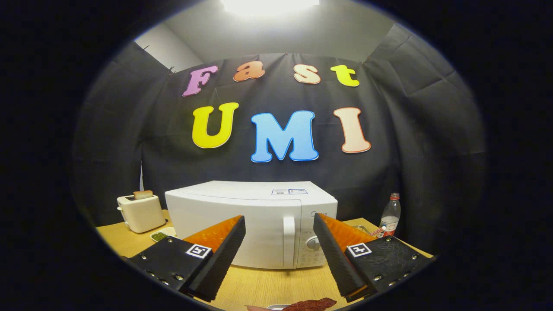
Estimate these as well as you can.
The point at x=284, y=209 further away than the point at x=249, y=84?
a: Yes
b: No
b: No

distance camera the point at x=328, y=186
a: 17.6 inches
b: 24.8 inches
b: 24.8 inches

How far do you reckon the white microwave at x=262, y=230 is from the point at x=249, y=84?
a: 7.4 inches
b: 21.3 inches
c: 36.1 inches
d: 12.6 inches
c: 36.1 inches

What's the camera's distance to the point at x=267, y=264?
a: 70.4 inches
b: 18.6 inches
c: 36.2 inches
d: 9.6 inches
d: 9.6 inches

If I'm looking through this camera, how far away is the white microwave at x=262, y=230?
a: 9.4 inches
b: 2.5 inches
c: 4.9 inches
a: 9.4 inches

The point at x=263, y=165 closer than 42 inches to the lens?
a: Yes
b: No
a: Yes

How far away does the point at x=222, y=103 sit from the point where this was shot?
a: 29.7 inches
b: 55.9 inches
c: 198.9 inches
d: 105.5 inches
a: 29.7 inches

